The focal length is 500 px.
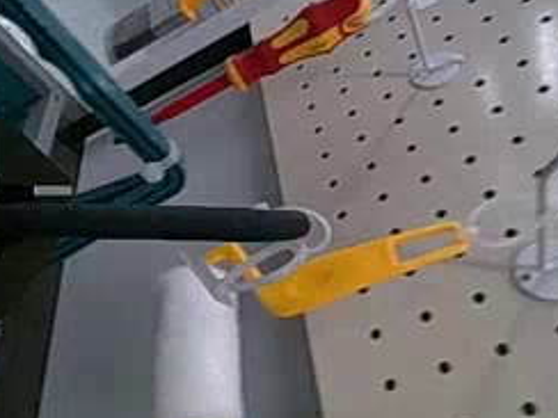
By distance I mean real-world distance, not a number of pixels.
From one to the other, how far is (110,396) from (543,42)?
402mm

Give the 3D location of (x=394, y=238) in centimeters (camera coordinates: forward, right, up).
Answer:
(21.6, 5.0, -1.3)

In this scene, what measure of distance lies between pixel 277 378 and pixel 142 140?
0.19m

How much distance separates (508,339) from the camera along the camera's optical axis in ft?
0.79

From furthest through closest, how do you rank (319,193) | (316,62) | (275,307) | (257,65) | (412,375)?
(316,62) > (319,193) > (257,65) > (412,375) > (275,307)

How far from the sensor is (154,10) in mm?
483

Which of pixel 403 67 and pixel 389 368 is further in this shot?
pixel 403 67

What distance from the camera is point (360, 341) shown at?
276 millimetres

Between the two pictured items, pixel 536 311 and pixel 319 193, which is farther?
pixel 319 193

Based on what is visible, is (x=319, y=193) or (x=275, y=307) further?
(x=319, y=193)

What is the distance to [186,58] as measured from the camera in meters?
0.56

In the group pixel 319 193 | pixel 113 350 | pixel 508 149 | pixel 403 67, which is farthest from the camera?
pixel 113 350

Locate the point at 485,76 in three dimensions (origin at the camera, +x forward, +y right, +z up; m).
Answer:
(0.337, 0.140, 0.090)

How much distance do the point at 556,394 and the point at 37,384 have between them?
1.288ft

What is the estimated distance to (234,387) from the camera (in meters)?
0.22

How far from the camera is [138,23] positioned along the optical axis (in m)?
0.49

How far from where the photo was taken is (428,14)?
0.40 metres

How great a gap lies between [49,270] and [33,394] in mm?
123

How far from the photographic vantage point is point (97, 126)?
0.61 m

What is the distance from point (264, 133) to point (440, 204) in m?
0.21

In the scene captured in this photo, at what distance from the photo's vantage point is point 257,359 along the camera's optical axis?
33.4cm

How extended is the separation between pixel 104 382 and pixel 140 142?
26.1 cm

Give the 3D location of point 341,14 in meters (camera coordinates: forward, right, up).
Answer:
(0.304, 0.038, 0.119)
